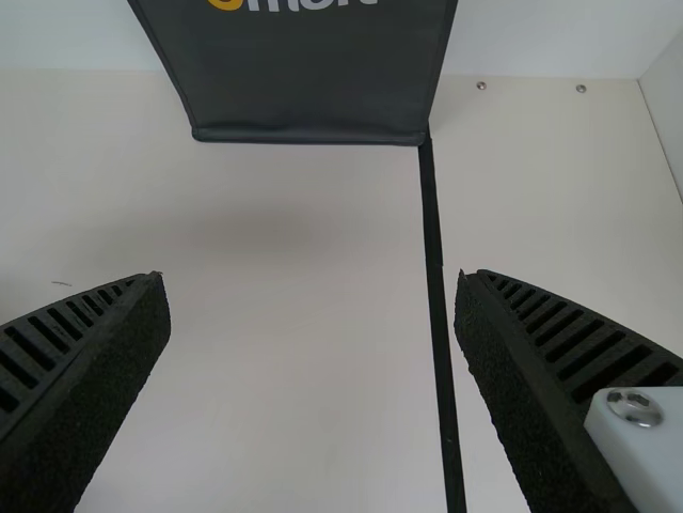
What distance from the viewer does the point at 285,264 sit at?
0.47m

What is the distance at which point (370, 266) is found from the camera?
46.7 cm

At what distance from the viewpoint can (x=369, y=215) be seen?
1.617 feet

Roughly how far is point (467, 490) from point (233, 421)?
0.23 meters

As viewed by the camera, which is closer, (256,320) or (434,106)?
(256,320)

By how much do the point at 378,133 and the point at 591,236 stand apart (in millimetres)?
281

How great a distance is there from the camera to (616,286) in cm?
45.9

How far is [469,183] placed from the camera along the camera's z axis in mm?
512

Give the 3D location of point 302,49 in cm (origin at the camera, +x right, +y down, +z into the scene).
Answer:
(-4.0, -20.5, 41.4)

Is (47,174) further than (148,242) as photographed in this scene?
Yes

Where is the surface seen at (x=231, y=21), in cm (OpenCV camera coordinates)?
(-10.3, -21.7, 38.5)

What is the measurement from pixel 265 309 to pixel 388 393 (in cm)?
15.4

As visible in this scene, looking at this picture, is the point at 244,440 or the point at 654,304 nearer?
the point at 244,440

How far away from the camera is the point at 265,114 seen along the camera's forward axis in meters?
0.49

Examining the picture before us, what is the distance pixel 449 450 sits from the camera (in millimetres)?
393

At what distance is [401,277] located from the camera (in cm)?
46.2

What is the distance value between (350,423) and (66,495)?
1.177 ft

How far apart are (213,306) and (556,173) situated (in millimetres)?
439

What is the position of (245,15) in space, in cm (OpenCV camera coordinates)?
(-8.8, -21.9, 37.9)

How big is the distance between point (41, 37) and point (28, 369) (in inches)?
25.55

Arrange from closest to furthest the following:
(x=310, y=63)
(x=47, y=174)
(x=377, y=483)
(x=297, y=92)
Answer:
(x=377, y=483) → (x=310, y=63) → (x=297, y=92) → (x=47, y=174)

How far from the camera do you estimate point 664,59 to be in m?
0.53

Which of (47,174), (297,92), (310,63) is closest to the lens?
(310,63)
